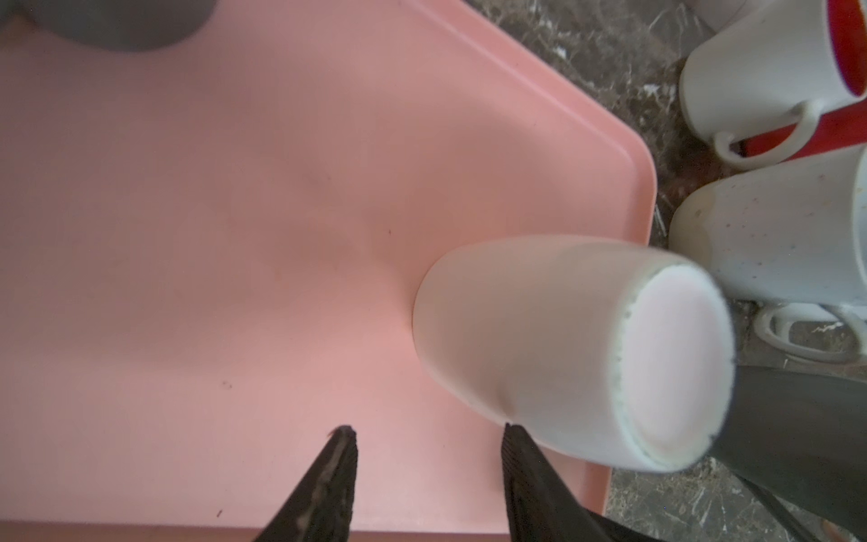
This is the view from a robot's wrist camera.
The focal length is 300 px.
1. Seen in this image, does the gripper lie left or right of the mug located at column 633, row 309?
Left
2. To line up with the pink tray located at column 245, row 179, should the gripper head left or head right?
Left
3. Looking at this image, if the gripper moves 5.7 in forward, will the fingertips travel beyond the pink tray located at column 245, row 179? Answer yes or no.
Yes
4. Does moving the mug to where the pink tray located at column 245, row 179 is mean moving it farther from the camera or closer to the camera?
Farther
